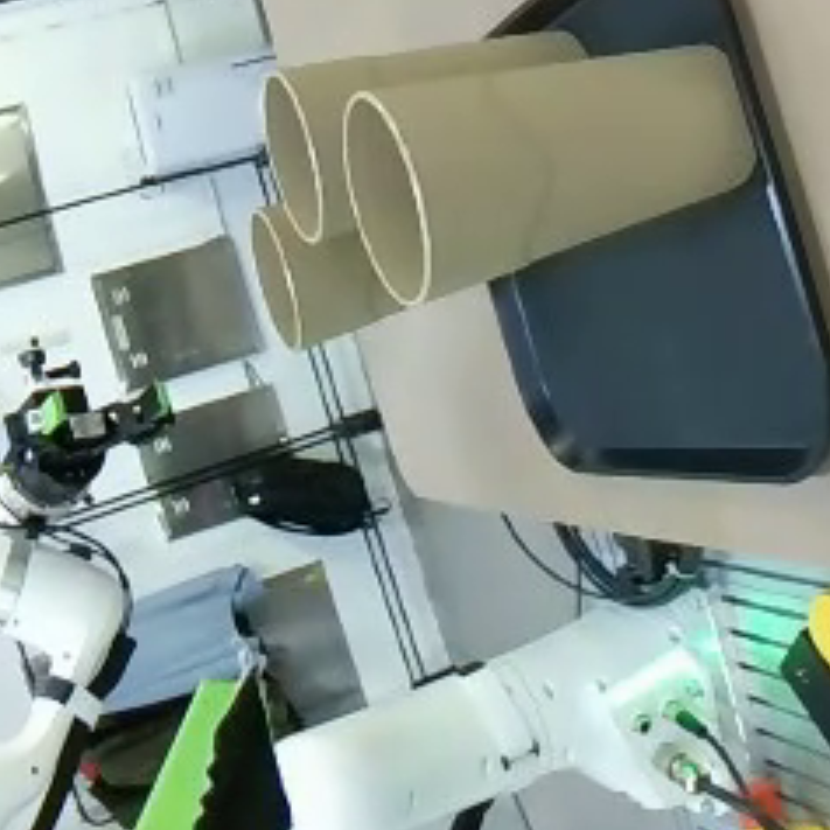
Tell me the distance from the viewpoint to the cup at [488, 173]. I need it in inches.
18.1 in
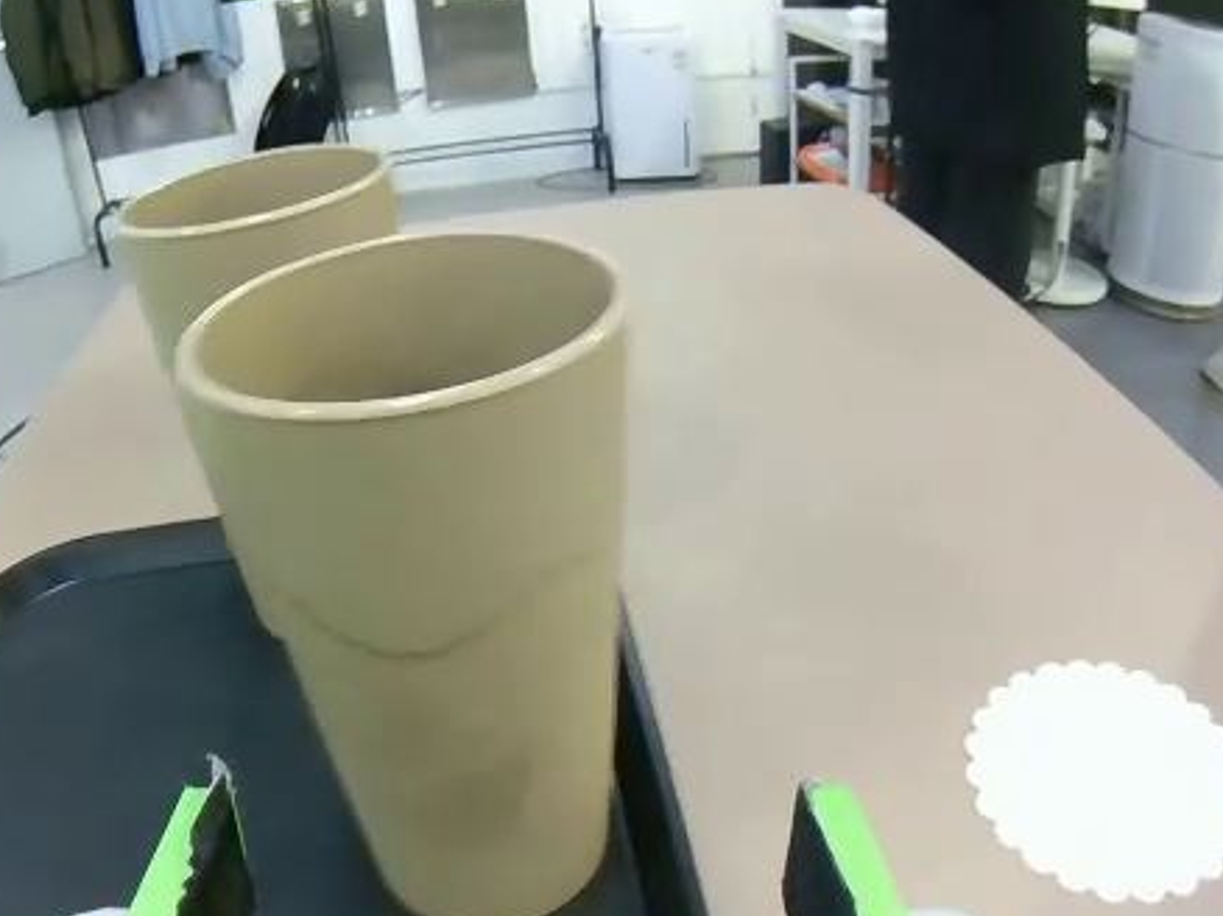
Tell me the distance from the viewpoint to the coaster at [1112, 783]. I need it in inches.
10.2 in
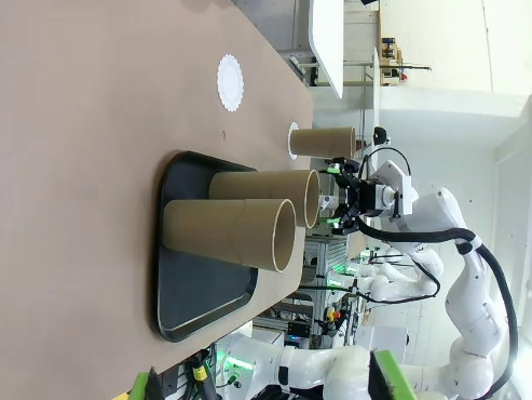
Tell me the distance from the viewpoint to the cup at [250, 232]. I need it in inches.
16.8 in
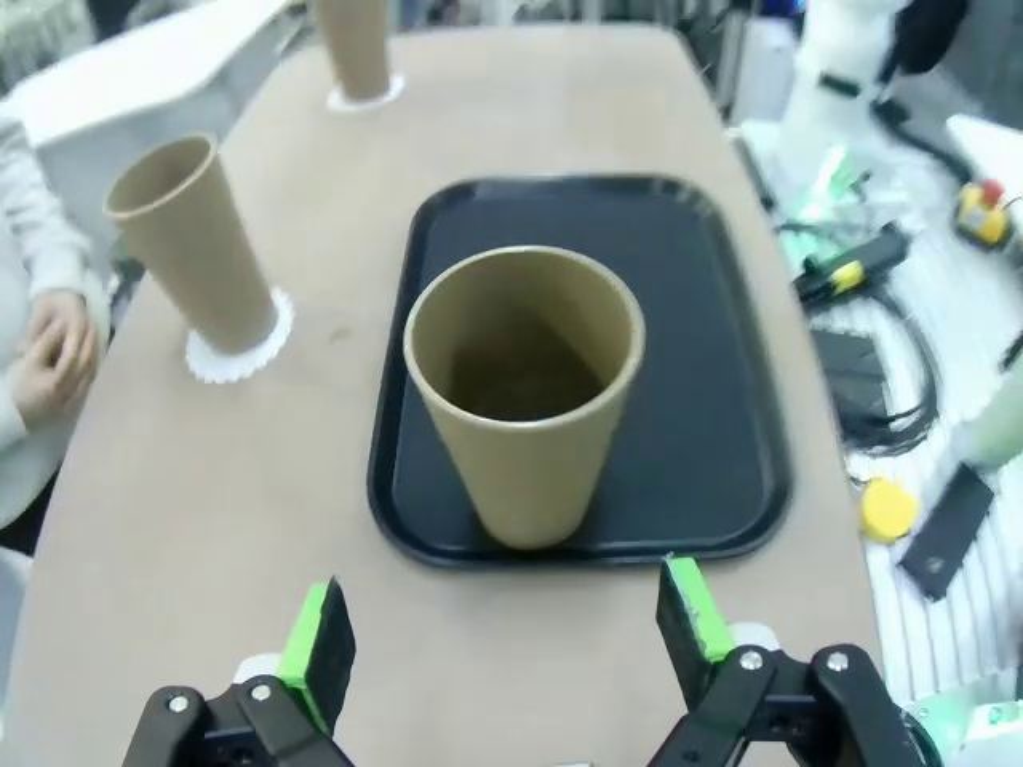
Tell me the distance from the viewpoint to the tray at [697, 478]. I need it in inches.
13.5 in
